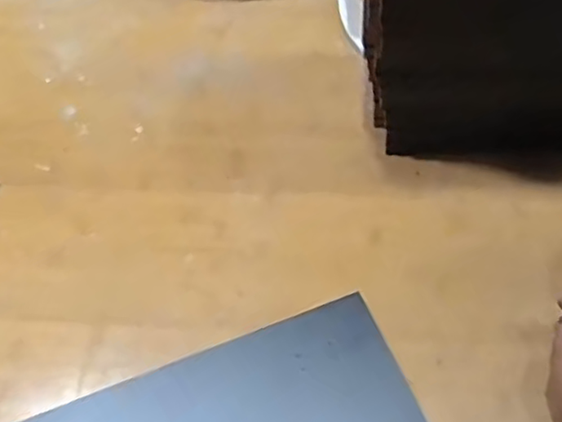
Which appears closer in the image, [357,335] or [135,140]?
[357,335]

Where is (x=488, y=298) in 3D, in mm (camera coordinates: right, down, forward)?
(202, 85, 608)

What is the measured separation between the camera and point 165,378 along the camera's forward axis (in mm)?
590

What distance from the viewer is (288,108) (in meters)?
0.752

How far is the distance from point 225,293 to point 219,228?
0.077 meters

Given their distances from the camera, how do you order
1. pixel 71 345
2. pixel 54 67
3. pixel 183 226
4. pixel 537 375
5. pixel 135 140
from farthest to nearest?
pixel 54 67 → pixel 135 140 → pixel 183 226 → pixel 71 345 → pixel 537 375

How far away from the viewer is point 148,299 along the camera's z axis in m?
0.639

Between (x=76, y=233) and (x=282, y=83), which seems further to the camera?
(x=282, y=83)

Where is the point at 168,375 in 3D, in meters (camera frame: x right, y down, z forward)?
(-0.104, 0.154, 0.591)

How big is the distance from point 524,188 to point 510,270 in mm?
100

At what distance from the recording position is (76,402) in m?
0.583

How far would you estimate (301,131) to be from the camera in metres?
0.731

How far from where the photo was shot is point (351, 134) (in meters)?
0.726

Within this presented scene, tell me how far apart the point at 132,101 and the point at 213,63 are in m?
0.110

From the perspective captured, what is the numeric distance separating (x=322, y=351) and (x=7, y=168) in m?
0.431

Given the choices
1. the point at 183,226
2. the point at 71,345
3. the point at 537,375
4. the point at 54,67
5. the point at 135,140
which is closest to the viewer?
the point at 537,375

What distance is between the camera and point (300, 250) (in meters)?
0.644

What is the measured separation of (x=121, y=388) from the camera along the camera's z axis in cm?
58.6

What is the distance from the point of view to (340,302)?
1.984 ft

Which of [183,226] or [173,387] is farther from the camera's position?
[183,226]

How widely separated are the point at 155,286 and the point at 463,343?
30.8 centimetres

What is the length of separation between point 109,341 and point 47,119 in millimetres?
315

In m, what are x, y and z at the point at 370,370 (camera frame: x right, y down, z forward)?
(0.080, 0.141, 0.555)
